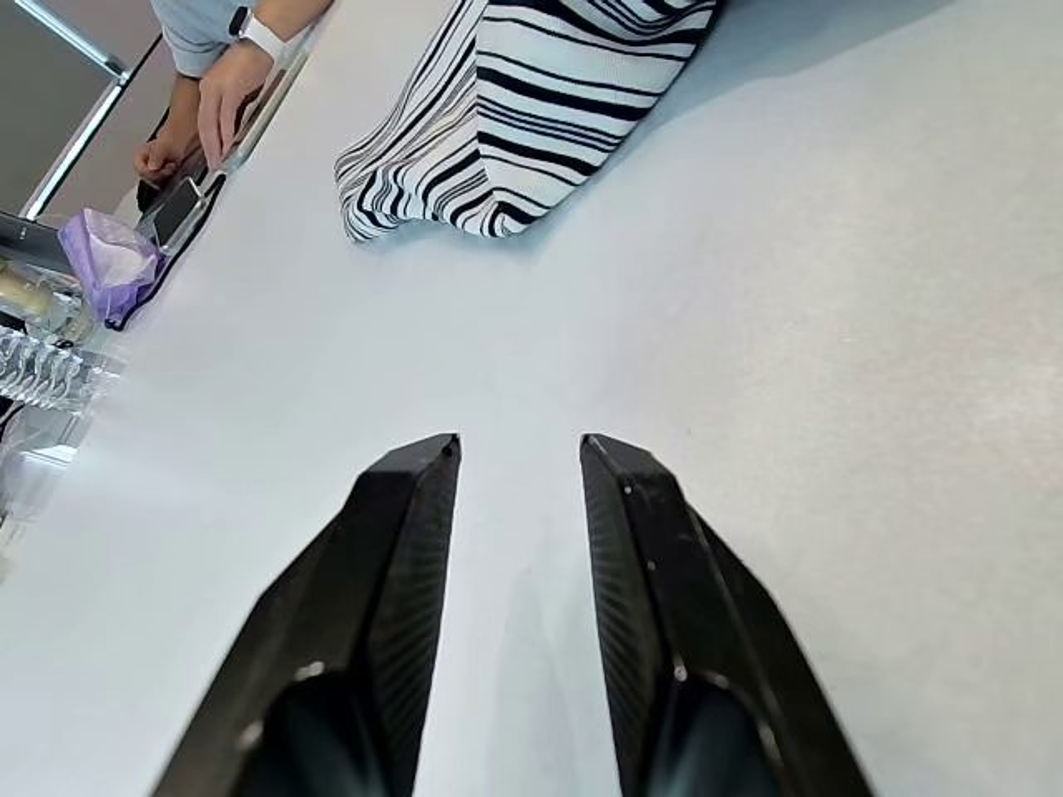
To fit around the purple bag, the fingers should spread 0.115 metres.
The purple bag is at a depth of 0.545 metres.
